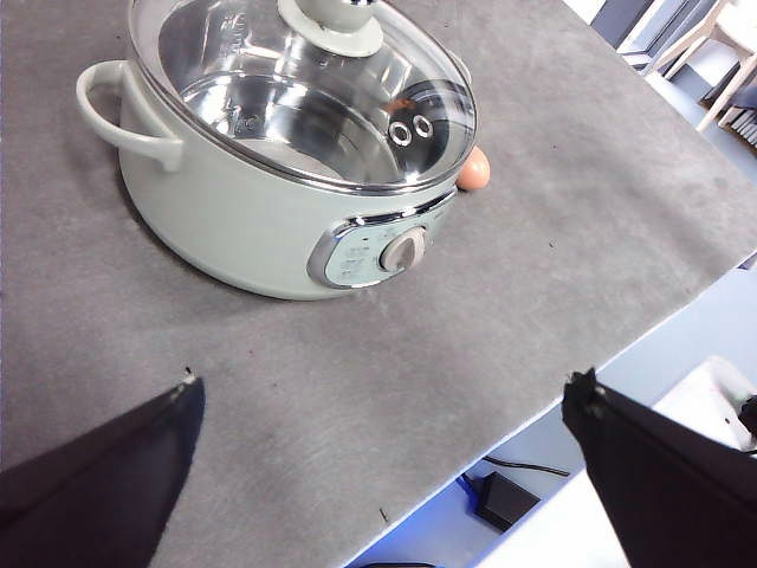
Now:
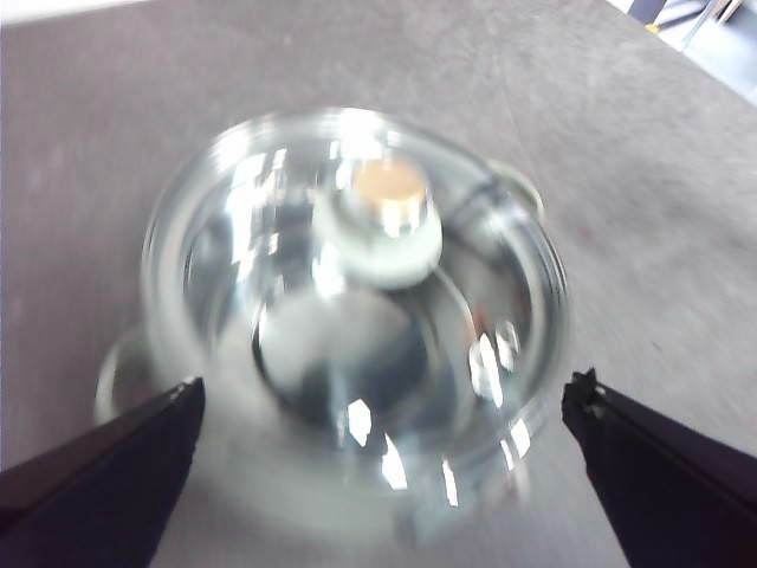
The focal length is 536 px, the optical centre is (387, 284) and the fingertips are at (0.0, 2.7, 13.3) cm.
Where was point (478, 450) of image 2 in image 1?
[385, 184]
